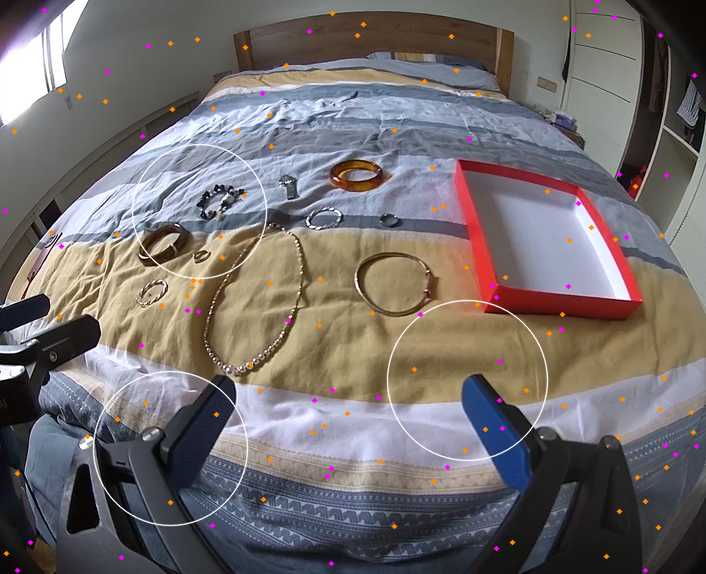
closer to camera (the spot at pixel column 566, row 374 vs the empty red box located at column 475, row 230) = spot at pixel column 566, row 374
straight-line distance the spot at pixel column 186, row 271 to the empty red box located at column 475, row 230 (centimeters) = 29.5
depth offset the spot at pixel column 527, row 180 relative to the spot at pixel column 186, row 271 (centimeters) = 3.9
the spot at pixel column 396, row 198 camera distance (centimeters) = 30.9
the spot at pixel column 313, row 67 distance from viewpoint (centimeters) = 109.3
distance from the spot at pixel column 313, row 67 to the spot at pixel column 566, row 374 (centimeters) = 167.4
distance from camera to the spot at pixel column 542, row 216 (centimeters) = 28.2
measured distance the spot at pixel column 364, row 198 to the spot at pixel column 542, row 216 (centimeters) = 24.1
